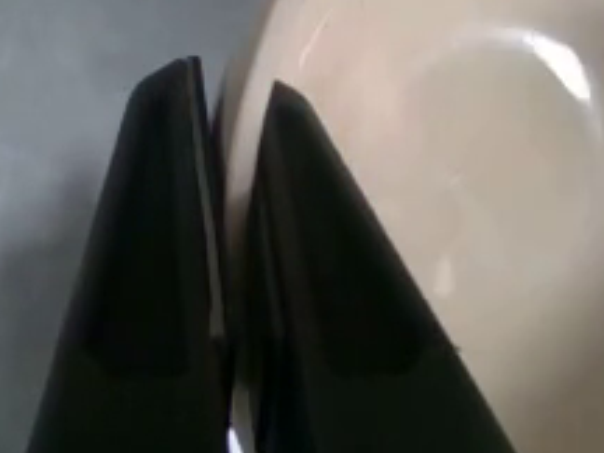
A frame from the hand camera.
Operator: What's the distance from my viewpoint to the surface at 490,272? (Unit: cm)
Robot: 17.0 centimeters
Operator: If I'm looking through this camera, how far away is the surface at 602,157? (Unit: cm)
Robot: 17.3 centimeters
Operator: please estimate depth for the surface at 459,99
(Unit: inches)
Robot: 6.4 inches
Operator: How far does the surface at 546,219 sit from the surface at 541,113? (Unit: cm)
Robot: 1.9 centimeters
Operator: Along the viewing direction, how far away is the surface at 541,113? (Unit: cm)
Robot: 16.9 centimeters
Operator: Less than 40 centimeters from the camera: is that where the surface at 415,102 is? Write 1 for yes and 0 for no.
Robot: 1
